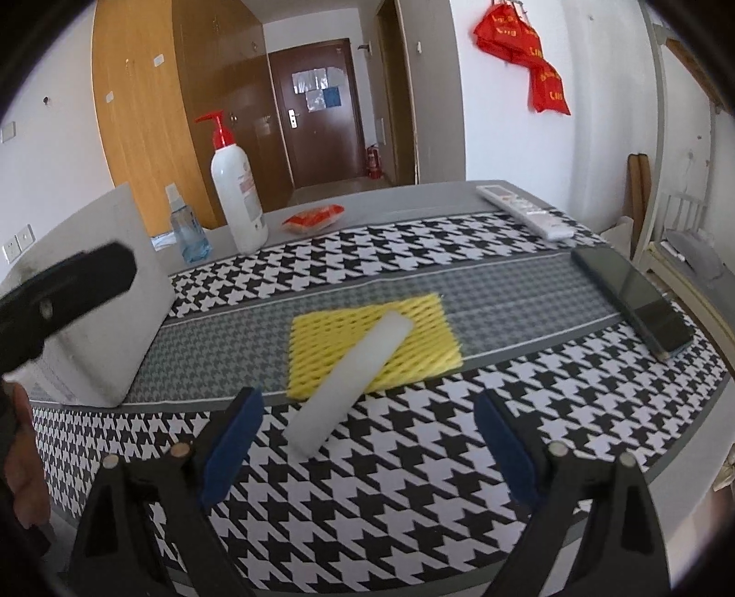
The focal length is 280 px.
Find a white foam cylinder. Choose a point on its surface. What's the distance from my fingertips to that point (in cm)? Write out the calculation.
Where the fingertips would meet: at (370, 390), depth ≈ 12.9 cm
White foam cylinder: at (352, 381), depth ≈ 15.6 cm
Forward = object depth - fingertip depth = 15.6 - 12.9 = 2.7 cm
Right of the fingertips ≈ -1.0 cm
Down from the fingertips ≈ 0.3 cm
Distance = √(forward² + right² + down²) = √(2.7² + (-1.0)² + 0.3²) = 2.9 cm
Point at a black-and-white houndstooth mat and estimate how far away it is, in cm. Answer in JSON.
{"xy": [414, 482], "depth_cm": 12.1}
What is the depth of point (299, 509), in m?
0.115
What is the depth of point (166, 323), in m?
0.256
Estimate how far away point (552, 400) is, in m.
0.140
